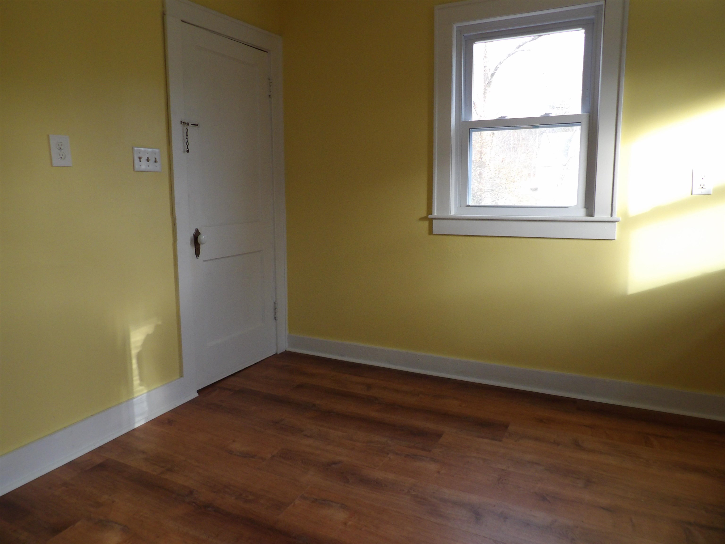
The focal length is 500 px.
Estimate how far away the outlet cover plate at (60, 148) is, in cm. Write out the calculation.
Edges: (58, 134), (62, 166)
Physical size ≈ 13.1 cm
Size in the image = √((62 - 58)² + (166 - 134)²) = 32 px
Distance from the camera = focal length × physical size / size in the image = 500 × 13.1 / 32 = 204.7 cm
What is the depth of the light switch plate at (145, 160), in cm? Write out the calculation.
Edges: (133, 159), (160, 159)
Physical size ≈ 13.3 cm
Size in the image = 160 - 133 = 27 px
Distance from the camera = focal length × physical size / size in the image = 500 × 13.3 / 27 = 246.3 cm
